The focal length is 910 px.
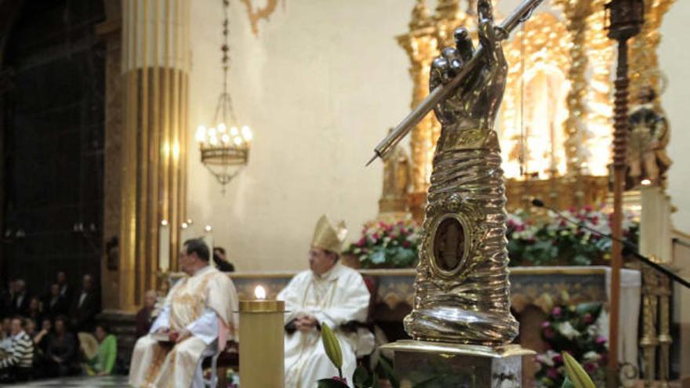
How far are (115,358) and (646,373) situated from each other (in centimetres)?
746

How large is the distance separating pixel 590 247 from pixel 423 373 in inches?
210

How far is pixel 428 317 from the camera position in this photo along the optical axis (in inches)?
88.8

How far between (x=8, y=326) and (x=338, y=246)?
625 cm

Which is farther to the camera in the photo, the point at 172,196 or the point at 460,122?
the point at 172,196

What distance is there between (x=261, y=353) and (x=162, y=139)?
33.4ft

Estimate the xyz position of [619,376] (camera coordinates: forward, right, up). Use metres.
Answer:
(5.29, 1.60, -1.06)

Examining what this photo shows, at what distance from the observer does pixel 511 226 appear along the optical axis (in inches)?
303

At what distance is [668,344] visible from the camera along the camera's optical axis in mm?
5754

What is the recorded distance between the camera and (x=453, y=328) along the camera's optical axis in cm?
219

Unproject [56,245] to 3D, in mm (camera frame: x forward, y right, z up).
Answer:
(14922, -4725, -849)

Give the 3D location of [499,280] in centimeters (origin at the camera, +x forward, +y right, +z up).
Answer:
(221, 38, -21)

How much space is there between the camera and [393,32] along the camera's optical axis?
40.6 ft

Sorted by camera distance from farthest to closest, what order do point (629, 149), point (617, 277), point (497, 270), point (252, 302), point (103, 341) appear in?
point (103, 341), point (629, 149), point (617, 277), point (497, 270), point (252, 302)

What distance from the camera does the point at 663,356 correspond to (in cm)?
580

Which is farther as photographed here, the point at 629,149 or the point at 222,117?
the point at 222,117

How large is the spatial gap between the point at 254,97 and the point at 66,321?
3.99m

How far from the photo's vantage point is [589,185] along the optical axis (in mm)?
8422

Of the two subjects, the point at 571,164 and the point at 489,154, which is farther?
the point at 571,164

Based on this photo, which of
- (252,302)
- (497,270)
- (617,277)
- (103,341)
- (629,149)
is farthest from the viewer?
(103,341)

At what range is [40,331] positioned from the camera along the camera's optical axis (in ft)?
39.2

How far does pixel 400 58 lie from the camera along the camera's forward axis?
1235cm

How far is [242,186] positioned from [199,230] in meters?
0.95
